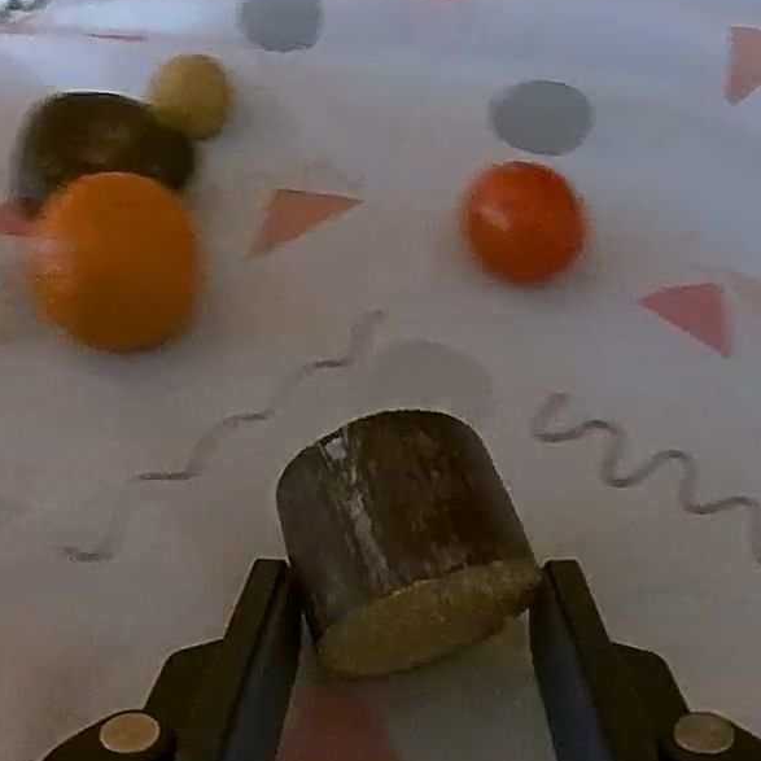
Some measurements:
Prompt: Which border of the frame, left or right, lies furthest from the tomato @ <521, 219>?
Response: left

Prompt: Numbering them 1 and 2 from the left in this photo, which gets number 1, the tomato @ <521, 219> or the small brown fruit @ <191, 93>?
Response: the small brown fruit

Prompt: Using a heat-style depth colormap where near is light and far is dark, would the dark chunk @ <100, 139> or the dark-skinned cut chunk @ <406, 539> be the darker patch? Answer the dark chunk @ <100, 139> or the dark-skinned cut chunk @ <406, 539>.
Response: the dark chunk

Prompt: Suppose the camera faces due south. Is the dark-skinned cut chunk @ <406, 539> on the west or east side of the dark chunk @ <100, 139>?
Response: west

